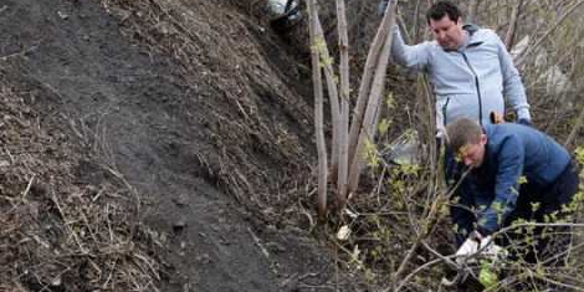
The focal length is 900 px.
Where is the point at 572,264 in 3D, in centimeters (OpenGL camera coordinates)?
(144, -61, -456)

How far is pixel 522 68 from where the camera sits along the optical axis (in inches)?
291

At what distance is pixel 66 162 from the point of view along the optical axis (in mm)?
4303

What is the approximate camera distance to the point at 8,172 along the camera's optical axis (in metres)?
3.99

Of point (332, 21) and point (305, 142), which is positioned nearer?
point (305, 142)

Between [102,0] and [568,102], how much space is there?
4.34m

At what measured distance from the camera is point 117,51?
5456 millimetres

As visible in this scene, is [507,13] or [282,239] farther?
[507,13]

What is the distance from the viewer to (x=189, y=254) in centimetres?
432

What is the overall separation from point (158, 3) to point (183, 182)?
1.83 meters

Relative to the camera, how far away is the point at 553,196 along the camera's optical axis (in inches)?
199

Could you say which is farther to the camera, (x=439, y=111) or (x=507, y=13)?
(x=507, y=13)

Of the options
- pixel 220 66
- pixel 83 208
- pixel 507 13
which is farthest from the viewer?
pixel 507 13

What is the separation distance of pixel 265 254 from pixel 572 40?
4304mm

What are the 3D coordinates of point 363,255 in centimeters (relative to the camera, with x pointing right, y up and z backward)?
(42, -64, -530)

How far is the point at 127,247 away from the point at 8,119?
0.90 metres

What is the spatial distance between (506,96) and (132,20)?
2.54 m

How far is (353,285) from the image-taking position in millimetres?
4816

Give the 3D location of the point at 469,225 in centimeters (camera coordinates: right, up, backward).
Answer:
(105, -47, -528)

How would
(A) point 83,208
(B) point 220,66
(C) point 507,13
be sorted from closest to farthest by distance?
(A) point 83,208, (B) point 220,66, (C) point 507,13

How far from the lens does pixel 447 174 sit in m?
5.26

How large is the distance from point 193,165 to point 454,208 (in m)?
1.62

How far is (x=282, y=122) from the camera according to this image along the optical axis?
632cm
